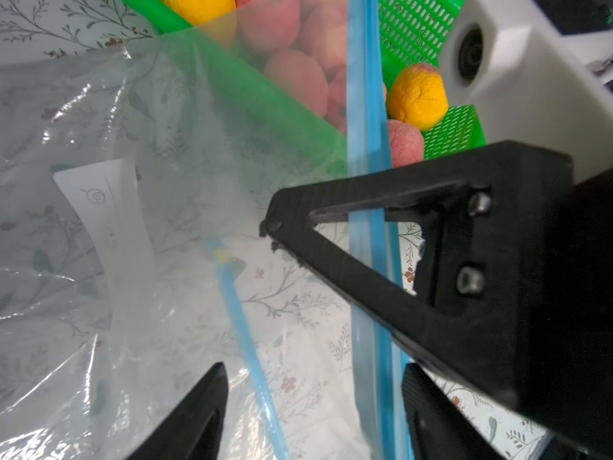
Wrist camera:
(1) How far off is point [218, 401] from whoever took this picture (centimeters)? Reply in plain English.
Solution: The range from the camera to point [218, 401] is 8.8 cm.
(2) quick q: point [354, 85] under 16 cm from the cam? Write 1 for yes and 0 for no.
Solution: 1
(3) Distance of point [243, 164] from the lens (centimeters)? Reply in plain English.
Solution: From the viewpoint of this photo, point [243, 164] is 27.9 cm away.
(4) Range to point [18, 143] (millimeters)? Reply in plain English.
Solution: Looking through the camera, point [18, 143] is about 229 mm away.
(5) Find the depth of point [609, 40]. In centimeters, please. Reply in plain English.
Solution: The range from the camera to point [609, 40] is 8.3 cm.
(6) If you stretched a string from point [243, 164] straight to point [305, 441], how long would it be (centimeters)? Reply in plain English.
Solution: The distance separating point [243, 164] and point [305, 441] is roughly 26.1 cm.
